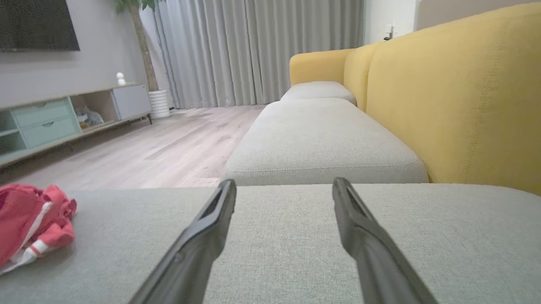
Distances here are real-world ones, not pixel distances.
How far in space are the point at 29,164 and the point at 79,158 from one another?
0.434 metres

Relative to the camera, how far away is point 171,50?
374.9 cm

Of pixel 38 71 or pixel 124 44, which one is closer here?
pixel 38 71

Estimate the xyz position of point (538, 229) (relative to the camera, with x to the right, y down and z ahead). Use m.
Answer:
(0.344, 0.099, 0.273)

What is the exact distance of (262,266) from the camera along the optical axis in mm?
254

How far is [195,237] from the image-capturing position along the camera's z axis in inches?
2.98

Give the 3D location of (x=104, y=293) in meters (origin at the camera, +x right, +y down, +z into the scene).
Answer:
(-0.174, 0.148, 0.243)

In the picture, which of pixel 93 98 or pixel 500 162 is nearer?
pixel 500 162

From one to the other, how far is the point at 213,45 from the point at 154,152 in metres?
2.296

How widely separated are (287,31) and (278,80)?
2.150 feet

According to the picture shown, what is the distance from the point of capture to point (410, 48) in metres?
0.830

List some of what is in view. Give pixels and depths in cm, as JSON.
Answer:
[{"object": "TV cabinet", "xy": [43, 123], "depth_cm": 183.5}, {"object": "garment", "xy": [13, 230], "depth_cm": 29.4}]

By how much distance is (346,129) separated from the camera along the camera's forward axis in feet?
2.614

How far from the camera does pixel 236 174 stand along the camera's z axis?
2.136ft

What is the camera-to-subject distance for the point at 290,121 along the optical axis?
0.944 metres

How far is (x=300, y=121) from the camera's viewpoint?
92.7cm

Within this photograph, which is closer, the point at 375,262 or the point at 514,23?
the point at 375,262

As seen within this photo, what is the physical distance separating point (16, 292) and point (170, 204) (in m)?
0.207
